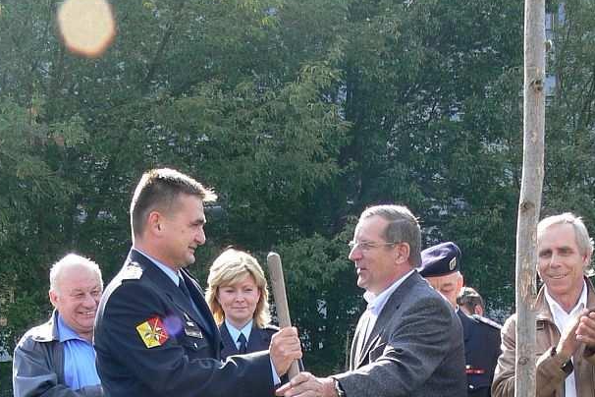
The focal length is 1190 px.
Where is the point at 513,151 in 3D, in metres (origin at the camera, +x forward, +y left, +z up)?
(21.75, -3.90, 0.84)

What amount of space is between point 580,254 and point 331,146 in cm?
1417

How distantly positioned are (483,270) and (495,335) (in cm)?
1508

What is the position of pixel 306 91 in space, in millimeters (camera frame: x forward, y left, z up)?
(17668, -135, 1573)

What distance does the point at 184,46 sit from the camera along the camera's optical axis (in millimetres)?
18541

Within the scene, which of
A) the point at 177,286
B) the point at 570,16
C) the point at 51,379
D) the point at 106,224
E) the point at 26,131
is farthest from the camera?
the point at 570,16

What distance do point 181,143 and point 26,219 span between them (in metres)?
2.62

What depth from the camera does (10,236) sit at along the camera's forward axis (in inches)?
675

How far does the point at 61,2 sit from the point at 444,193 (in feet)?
26.1

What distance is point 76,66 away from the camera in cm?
1812

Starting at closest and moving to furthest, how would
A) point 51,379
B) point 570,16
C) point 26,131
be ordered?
point 51,379, point 26,131, point 570,16

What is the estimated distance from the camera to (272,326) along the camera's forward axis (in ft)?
21.7

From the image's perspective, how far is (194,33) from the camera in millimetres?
18510

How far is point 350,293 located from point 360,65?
3.89 metres

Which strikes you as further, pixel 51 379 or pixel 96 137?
pixel 96 137

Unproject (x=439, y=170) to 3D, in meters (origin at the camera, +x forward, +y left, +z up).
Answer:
(21.92, -2.59, 0.51)

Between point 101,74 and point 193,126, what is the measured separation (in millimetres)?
1860

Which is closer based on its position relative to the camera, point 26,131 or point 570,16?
point 26,131

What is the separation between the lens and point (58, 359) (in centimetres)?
568

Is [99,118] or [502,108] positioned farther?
[502,108]

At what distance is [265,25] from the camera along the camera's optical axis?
18.2 meters

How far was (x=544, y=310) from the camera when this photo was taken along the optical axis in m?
5.13

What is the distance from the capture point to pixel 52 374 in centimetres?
555
